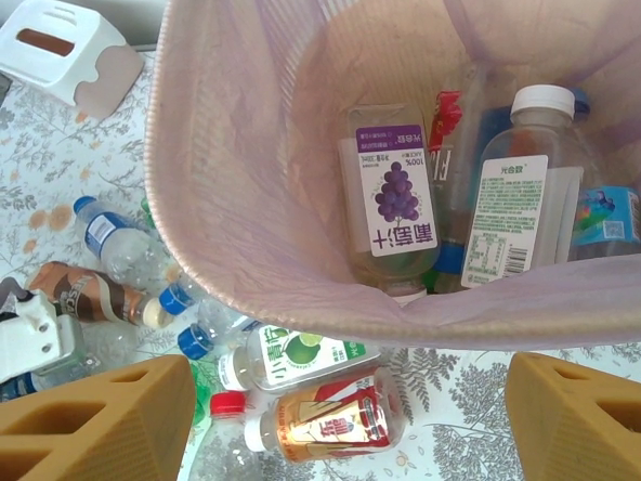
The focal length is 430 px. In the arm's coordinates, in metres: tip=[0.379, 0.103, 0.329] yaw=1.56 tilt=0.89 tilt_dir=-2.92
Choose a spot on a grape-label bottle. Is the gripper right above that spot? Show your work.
Grape-label bottle: pixel (395, 193)
Spot straight below the gripper: (451, 392)
Offset right in the image ≈ -0.017 m
Offset up in the image ≈ 0.134 m
Image right, in the arm's axes = (cos(yaw), sin(yaw)) = (cos(1.56), sin(1.56)) = (0.011, 1.000)
Image up, in the arm's axes = (-sin(yaw), cos(yaw)) = (-1.000, 0.011)
Move = offset right · image right + offset up · image up = -0.017 · (0.011, 1.000) + 0.134 · (-1.000, 0.011) = (-0.134, -0.016) m
Target = tip + move = (0.379, 0.103) + (-0.134, -0.016) = (0.245, 0.087) m
Length of the move = √((-0.134)² + (-0.016)²) = 0.135 m
Lined up (within 0.02 m)? 0.135 ≥ 0.02, so no
